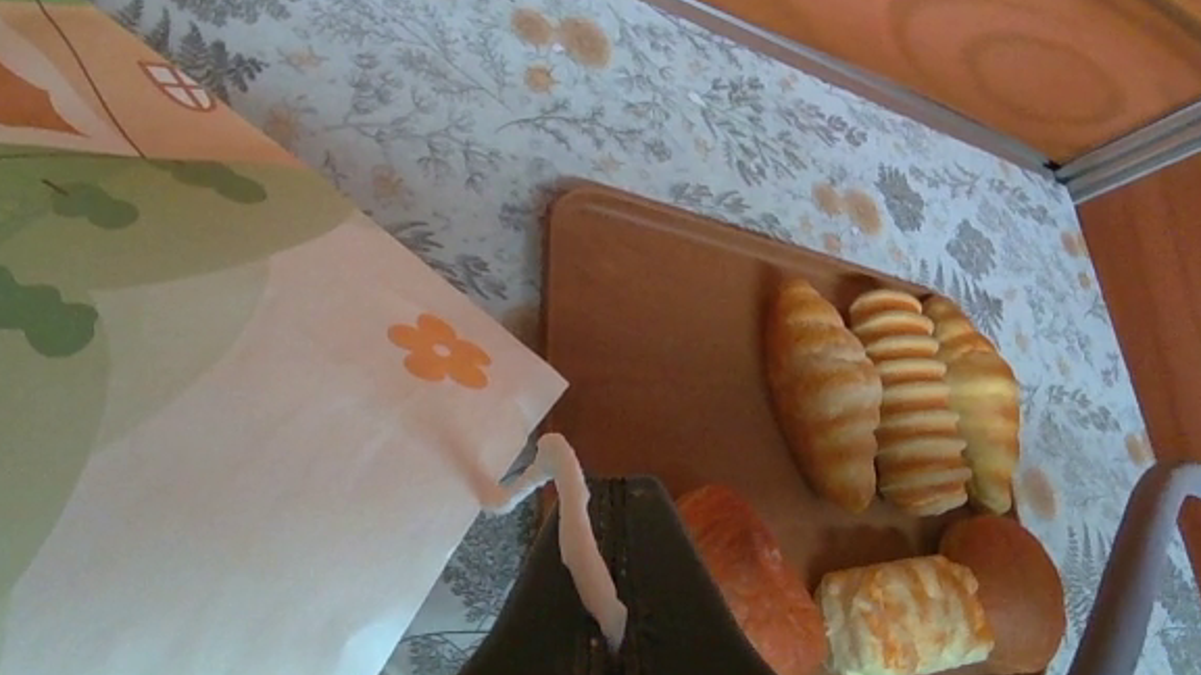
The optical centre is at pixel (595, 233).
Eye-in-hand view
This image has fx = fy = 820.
> Locate the croissant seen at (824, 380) in 3D relative to the camera. Output x, y, z in mm, where the axes are x right, y down, z forward.
(133, 85, 472)
